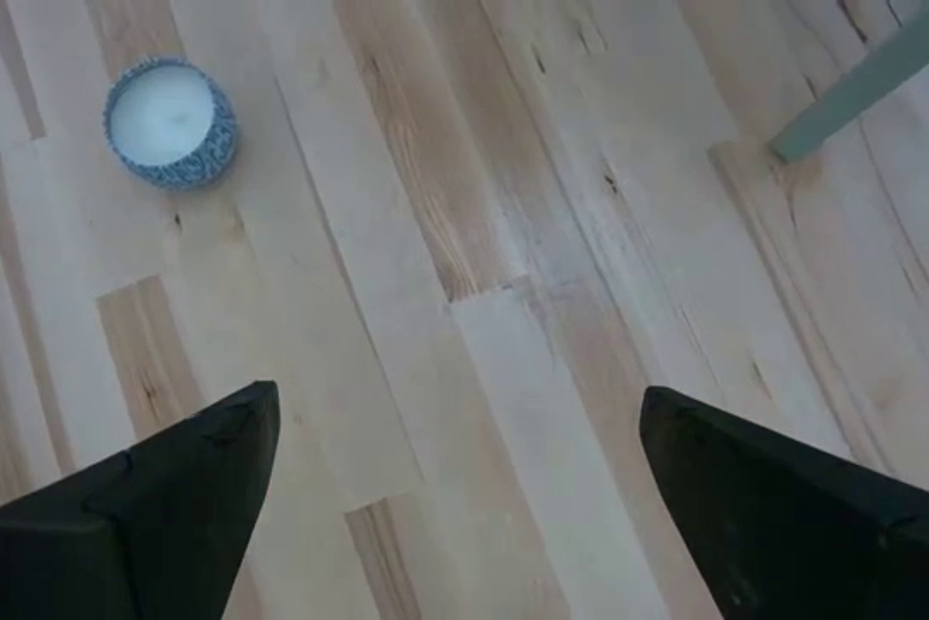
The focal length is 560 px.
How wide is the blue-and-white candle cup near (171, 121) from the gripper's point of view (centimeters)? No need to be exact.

7

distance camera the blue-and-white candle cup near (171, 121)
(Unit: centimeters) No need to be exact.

28

